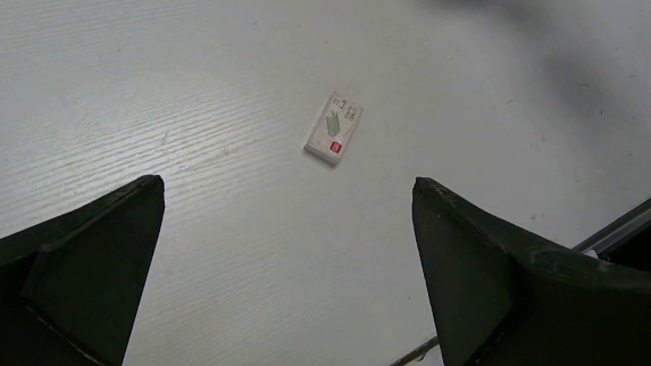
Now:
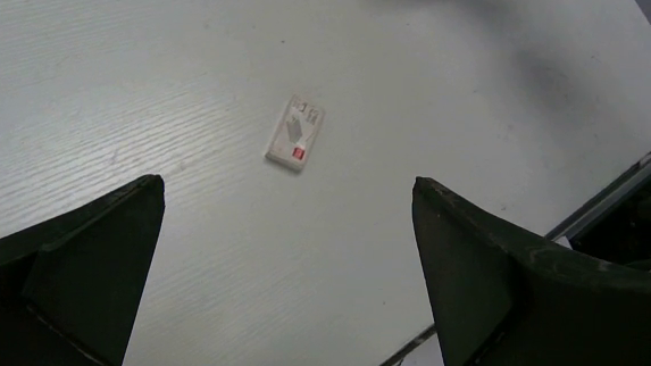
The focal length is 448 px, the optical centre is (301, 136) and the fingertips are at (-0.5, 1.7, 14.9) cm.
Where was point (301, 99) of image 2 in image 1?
[341, 96]
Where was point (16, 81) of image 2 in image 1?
[81, 62]
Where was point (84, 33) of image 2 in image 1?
[144, 23]
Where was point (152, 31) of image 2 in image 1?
[206, 24]
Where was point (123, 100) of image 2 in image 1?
[175, 86]
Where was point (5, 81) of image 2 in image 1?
[71, 62]
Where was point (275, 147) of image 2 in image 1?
[314, 139]
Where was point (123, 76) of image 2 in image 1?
[176, 65]
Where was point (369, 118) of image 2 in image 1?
[405, 119]
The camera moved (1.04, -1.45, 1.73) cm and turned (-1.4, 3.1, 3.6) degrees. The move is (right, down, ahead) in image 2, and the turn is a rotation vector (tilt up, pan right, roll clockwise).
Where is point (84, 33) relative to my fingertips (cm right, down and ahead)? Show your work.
Same point in image 1: (144, 23)
Lens distortion: small
Corrected for the turn = (144, 23) rotated by (1.4, -3.1, -3.6) degrees = (108, 20)
Shift in x = 108 - 84 = 24 px
Pixels from centre = 108 - 301 = -193 px
Depth = (focal length * move right - pixels from centre * move ahead) / shift = (448 * 1.04 - (-193) * 1.73) / 24 = (465.92 - (-333.89)) / 24 = 799.81 / 24 = 33.3 cm
Right of the camera ~ -16.3 cm
Down from the camera ~ -7.7 cm
Offset = (right, down, depth) - fingertips = (-16.3, -7.7, 33.3) - (-0.5, 1.7, 14.9) = (-15.8, -9.4, 18.4) cm
If I closed now, would that point be between the fingertips? no
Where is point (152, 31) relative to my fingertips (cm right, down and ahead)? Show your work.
Same point in image 1: (206, 24)
Lens distortion: small
Corrected for the turn = (206, 24) rotated by (1.4, -3.1, -3.6) degrees = (172, 18)
Shift in x = 172 - 152 = 20 px
Pixels from centre = 172 - 301 = -129 px
Depth = (focal length * move right - pixels from centre * move ahead) / shift = (448 * 1.04 - (-129) * 1.73) / 20 = (465.92 - (-223.17)) / 20 = 689.09 / 20 = 34.5 cm
Right of the camera = (x - centre x) * depth / focal length = (152 - 301) * 34.5 / 448 = -11.5 cm
Down from the camera = (y - centre y) * depth / focal length = (31 - 136) * 34.5 / 448 = -8.1 cm
Offset = (right, down, depth) - fingertips = (-11.5, -8.1, 34.5) - (-0.5, 1.7, 14.9) = (-11.0, -9.8, 19.6) cm
If I closed now, would that point be between the fingertips? no
